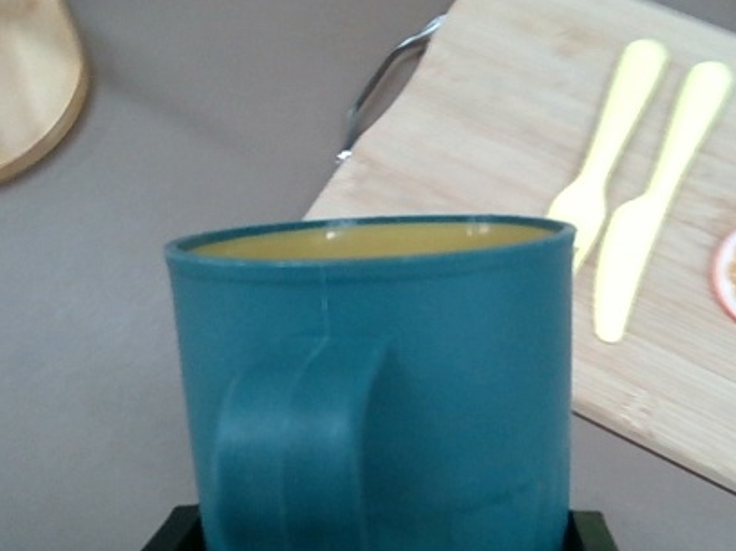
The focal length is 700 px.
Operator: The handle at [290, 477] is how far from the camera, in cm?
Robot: ~9.7 centimetres
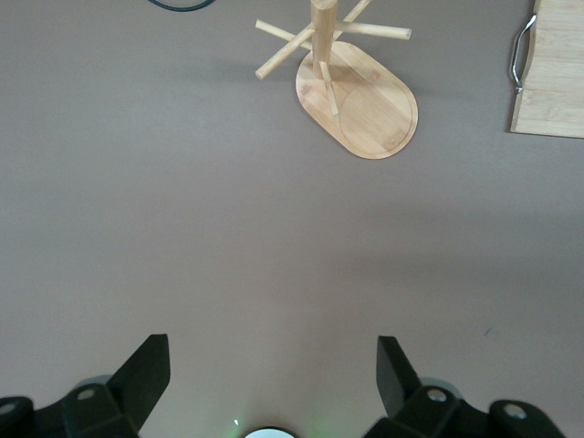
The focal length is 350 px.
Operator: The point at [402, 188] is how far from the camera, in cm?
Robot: ~61.0 centimetres
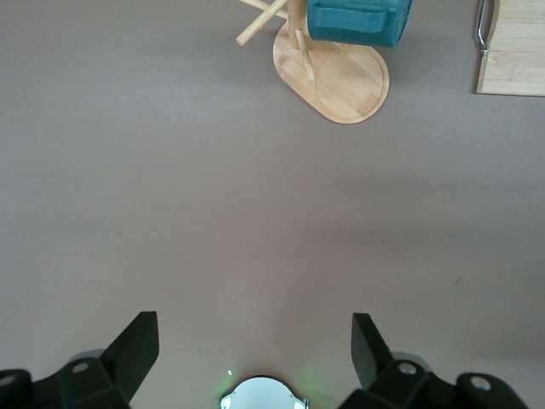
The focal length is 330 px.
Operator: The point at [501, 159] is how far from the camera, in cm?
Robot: ~60.2 centimetres
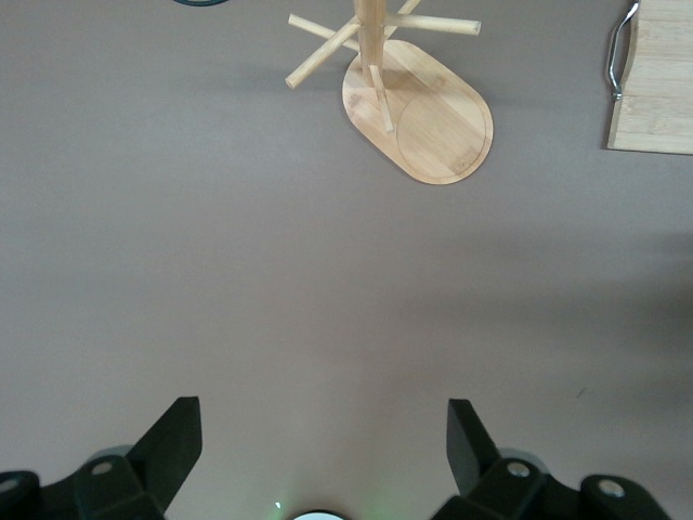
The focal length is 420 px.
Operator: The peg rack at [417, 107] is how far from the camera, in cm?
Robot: ~55.7 centimetres
